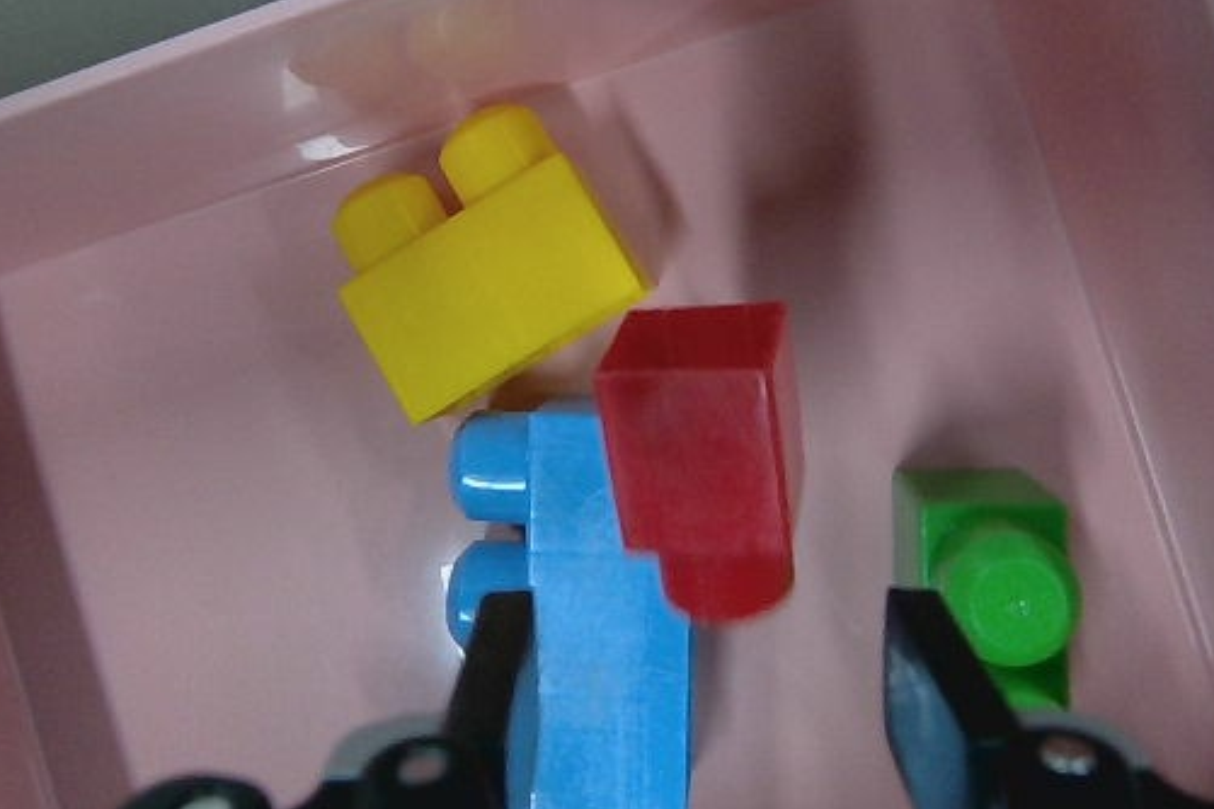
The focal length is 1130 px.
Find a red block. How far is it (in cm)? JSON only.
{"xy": [694, 451], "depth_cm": 18.5}
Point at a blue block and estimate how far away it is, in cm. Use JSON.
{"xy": [609, 638], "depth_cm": 25.8}
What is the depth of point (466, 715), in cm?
12.2
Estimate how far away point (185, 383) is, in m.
0.307
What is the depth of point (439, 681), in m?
0.298
